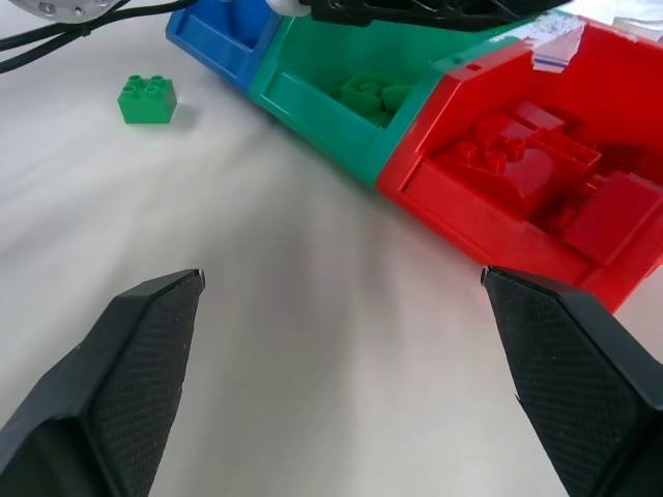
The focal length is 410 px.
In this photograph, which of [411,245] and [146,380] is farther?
[411,245]

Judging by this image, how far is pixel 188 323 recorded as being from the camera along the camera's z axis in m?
0.093

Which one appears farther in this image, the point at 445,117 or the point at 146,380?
the point at 445,117

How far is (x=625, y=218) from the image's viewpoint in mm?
166

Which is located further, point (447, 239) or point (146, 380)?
point (447, 239)

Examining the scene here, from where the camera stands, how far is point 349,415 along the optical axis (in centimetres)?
16.9

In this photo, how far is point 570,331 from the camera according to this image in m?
0.069

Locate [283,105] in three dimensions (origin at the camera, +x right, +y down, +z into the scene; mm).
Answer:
(-27, -90, 258)

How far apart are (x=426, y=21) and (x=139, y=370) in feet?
0.480

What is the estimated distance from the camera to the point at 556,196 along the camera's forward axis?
0.205m

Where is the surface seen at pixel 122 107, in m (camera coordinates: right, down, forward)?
(-0.143, -0.099, 0.288)

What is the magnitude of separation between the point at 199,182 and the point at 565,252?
21.2 centimetres

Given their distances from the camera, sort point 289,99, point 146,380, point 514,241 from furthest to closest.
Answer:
1. point 289,99
2. point 514,241
3. point 146,380

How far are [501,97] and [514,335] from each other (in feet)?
0.631

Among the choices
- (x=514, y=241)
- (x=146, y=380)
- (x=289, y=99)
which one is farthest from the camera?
(x=289, y=99)

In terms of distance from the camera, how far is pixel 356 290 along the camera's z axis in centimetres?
21.1

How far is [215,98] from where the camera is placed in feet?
1.083

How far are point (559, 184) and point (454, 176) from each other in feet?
0.174

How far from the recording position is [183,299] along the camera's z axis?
0.295ft

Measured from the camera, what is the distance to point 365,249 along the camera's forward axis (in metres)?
0.229

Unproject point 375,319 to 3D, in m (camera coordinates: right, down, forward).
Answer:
(0.024, 0.035, 0.200)

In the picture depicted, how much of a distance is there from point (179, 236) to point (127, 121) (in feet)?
0.410

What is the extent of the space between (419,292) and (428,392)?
5.3 cm
